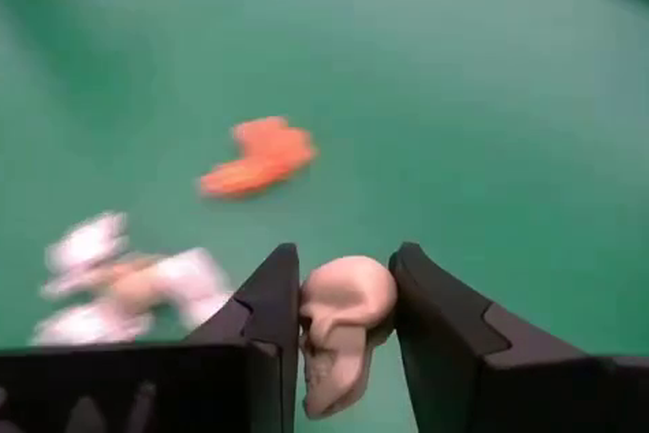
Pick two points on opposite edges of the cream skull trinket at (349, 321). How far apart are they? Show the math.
Actual span ≈ 2.8 cm
Edges: (349, 257), (349, 406)
Apparent span = 406 - 257 = 149 px
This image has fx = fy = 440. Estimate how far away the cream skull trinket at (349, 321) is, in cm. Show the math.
Depth = focal length * actual span / apparent span = 440 * 2.8 / 149 = 8.3 cm
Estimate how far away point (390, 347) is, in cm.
19.6
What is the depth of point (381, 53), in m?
0.316
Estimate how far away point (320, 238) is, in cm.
22.6
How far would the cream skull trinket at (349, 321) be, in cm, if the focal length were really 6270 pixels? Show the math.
Depth = focal length * actual span / apparent span = 6270 * 2.8 / 149 = 117.8 cm
